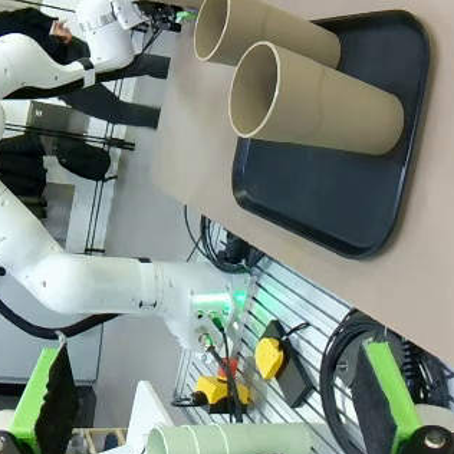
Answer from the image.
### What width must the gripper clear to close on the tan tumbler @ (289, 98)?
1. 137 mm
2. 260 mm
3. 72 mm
3

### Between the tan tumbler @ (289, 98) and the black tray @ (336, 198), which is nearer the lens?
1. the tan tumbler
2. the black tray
1

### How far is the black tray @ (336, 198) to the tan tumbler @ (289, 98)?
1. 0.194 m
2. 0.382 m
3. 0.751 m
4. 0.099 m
1

